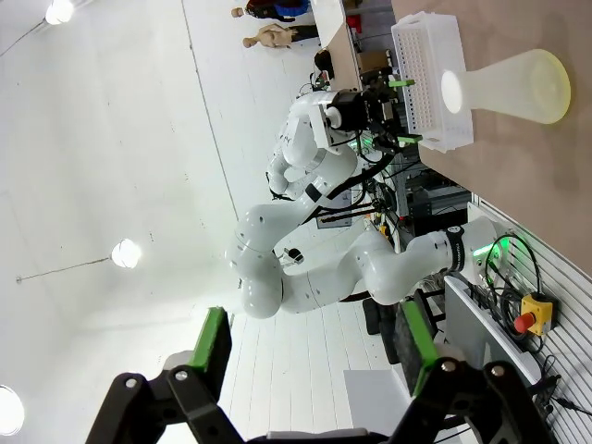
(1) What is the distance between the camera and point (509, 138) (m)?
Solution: Point (509, 138) appears at a camera distance of 0.482 m.
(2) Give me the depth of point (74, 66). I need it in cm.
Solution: In camera coordinates, point (74, 66) has a depth of 365.8 cm.
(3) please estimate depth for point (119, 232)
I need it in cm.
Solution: From the viewpoint of this photo, point (119, 232) is 463.5 cm away.
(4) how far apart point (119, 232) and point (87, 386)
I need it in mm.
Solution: Straight-line distance, point (119, 232) to point (87, 386): 2450 mm.
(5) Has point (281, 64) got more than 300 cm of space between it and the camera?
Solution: yes
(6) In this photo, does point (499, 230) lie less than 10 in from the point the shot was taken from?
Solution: no
